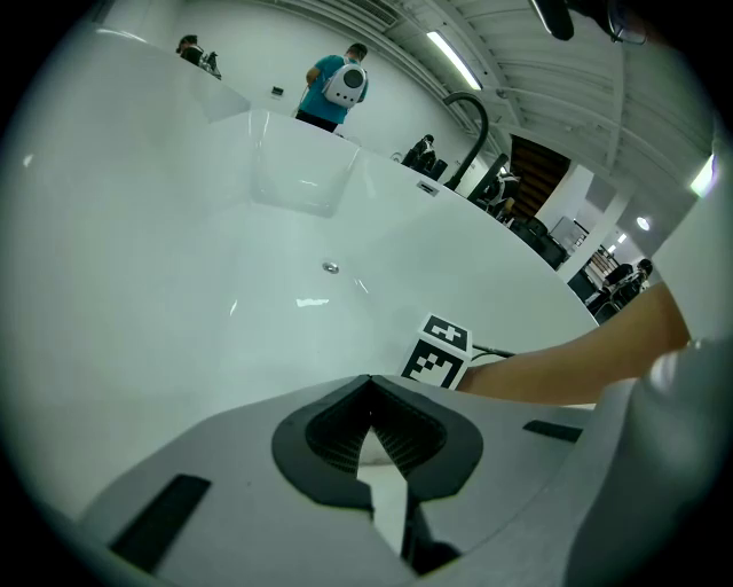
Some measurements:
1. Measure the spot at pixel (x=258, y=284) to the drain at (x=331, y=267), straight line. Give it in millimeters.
approximately 282 millimetres
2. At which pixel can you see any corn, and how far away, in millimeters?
can't see any corn
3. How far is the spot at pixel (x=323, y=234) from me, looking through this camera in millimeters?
approximately 804 millimetres
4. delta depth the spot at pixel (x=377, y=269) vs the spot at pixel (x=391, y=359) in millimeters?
approximately 146 millimetres
